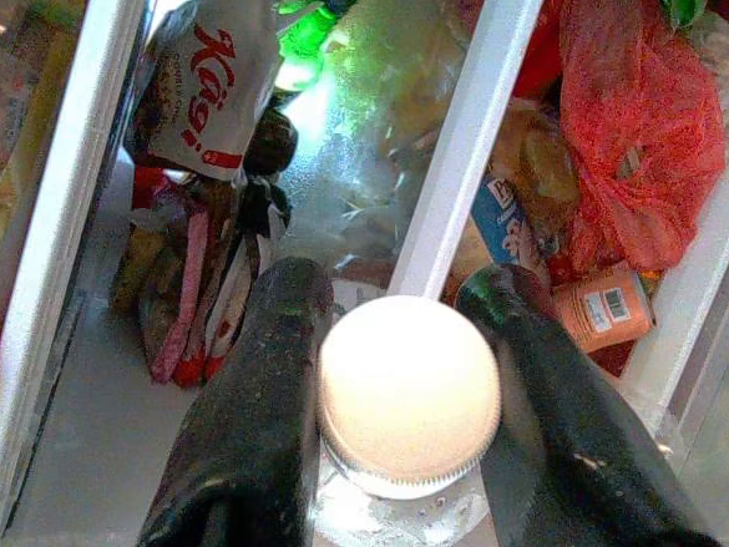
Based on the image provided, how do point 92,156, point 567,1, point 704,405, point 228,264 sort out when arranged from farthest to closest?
point 228,264, point 704,405, point 567,1, point 92,156

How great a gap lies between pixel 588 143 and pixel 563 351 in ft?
0.90

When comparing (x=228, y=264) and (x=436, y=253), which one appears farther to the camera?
(x=228, y=264)

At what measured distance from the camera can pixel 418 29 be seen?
0.38 metres

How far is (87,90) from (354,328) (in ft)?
0.48

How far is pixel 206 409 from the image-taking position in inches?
2.44

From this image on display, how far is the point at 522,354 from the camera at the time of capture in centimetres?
7.1

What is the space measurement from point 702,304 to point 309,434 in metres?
0.34

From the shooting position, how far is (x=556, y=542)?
0.06 metres

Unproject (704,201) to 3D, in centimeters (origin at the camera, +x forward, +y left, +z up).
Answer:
(30.9, -20.9, 4.4)

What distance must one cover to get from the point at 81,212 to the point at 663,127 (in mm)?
302

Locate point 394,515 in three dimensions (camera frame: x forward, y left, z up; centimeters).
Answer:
(8.3, -0.5, -3.9)

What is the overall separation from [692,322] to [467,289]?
305mm

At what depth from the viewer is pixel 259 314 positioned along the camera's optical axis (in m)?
0.08

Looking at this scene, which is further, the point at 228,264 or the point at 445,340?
the point at 228,264

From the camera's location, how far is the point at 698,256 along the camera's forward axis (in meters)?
0.33

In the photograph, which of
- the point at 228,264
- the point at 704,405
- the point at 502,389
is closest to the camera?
the point at 502,389

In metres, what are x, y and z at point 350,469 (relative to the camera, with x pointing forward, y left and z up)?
(0.070, 0.002, -0.027)

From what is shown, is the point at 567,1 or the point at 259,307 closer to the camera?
the point at 259,307

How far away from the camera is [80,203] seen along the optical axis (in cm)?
18.1

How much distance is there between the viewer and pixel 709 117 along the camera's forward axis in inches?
11.31

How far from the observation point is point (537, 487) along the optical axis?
0.206 ft

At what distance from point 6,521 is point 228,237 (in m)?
0.32
